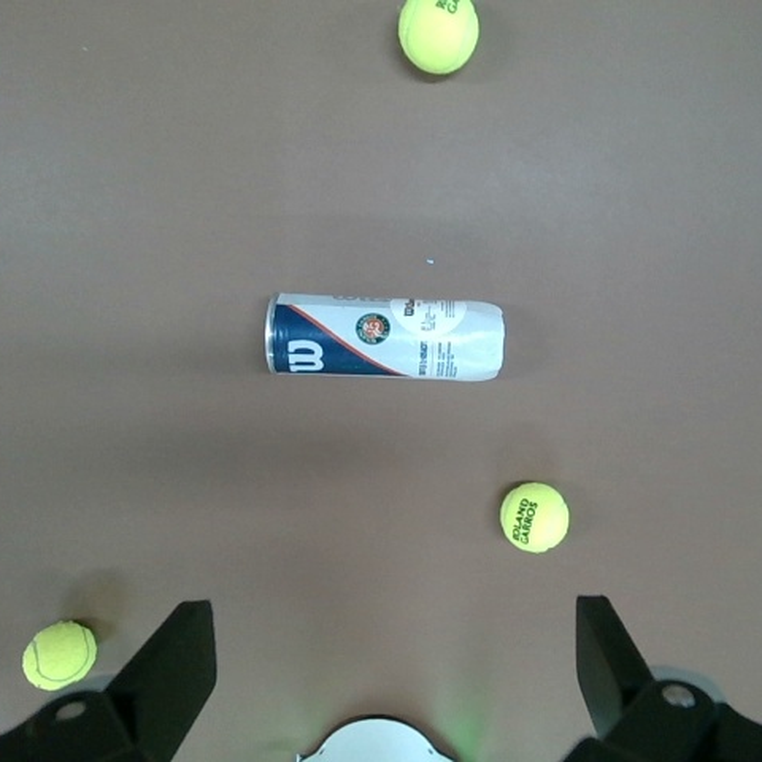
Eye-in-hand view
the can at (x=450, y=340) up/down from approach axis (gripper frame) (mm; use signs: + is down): -53
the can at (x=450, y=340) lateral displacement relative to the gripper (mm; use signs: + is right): 26
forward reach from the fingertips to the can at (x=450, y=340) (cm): 39.1
